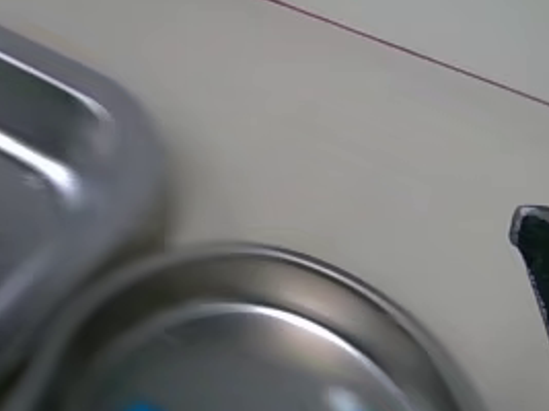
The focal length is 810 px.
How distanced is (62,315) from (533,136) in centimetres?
15.9

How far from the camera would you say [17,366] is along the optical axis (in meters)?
0.179

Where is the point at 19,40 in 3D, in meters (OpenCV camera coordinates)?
(-0.084, -0.055, 0.255)

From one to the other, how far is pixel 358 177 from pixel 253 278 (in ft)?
0.182

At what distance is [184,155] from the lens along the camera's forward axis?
247mm

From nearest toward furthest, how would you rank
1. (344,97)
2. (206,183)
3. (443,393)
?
(443,393)
(206,183)
(344,97)

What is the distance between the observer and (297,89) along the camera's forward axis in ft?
0.892

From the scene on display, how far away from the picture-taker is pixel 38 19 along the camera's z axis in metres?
0.291

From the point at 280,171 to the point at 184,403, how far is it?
81 millimetres

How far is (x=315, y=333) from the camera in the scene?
0.666ft

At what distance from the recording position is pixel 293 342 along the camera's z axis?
203 millimetres

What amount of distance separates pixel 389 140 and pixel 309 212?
0.042 meters

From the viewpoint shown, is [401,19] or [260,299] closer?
[260,299]

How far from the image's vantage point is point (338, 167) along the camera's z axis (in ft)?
0.812

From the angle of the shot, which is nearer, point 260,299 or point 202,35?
point 260,299

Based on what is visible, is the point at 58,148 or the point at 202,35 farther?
the point at 202,35

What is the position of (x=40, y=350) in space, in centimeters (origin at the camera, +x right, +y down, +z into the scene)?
(-5.5, 3.4, 18.4)

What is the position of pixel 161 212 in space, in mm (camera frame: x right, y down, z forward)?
(-33, 2, 231)

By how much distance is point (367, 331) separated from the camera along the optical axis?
0.199 meters

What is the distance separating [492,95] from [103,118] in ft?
0.425

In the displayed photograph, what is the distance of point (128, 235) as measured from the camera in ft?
0.676

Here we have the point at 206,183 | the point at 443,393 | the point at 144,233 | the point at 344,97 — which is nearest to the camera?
the point at 443,393

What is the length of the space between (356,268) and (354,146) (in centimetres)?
4.8
